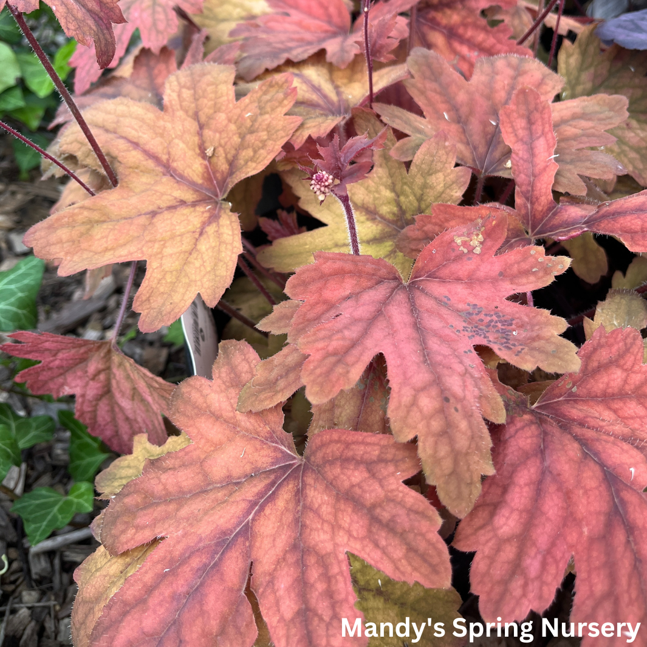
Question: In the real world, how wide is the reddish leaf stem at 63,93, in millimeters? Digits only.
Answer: 2

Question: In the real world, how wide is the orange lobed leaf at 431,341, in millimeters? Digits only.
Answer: 85

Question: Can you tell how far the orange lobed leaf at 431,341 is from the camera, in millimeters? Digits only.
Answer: 212

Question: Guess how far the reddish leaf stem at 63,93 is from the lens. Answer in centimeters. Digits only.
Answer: 25.5

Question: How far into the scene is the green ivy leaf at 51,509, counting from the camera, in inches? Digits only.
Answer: 12.5

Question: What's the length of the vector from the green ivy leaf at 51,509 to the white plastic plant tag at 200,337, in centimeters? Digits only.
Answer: 10.9

